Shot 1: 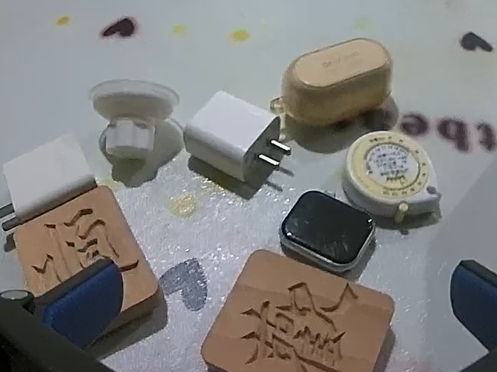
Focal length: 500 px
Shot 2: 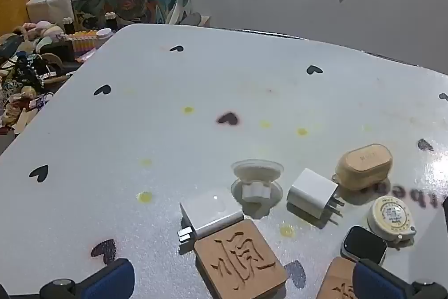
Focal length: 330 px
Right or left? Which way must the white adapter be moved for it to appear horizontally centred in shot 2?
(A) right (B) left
(B)
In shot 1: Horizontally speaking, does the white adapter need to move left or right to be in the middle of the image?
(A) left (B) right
(B)
